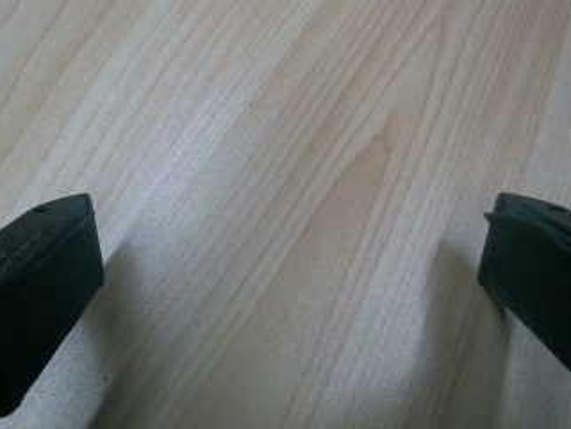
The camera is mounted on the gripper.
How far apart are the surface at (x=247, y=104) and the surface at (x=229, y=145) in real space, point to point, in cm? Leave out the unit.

1.5

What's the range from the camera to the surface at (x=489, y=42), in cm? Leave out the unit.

13.3

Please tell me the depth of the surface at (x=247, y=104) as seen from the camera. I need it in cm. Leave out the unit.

11.8

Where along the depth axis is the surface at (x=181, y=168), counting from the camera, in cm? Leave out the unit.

10.9

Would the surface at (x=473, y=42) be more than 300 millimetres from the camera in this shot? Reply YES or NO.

NO.

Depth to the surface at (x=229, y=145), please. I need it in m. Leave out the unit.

0.112

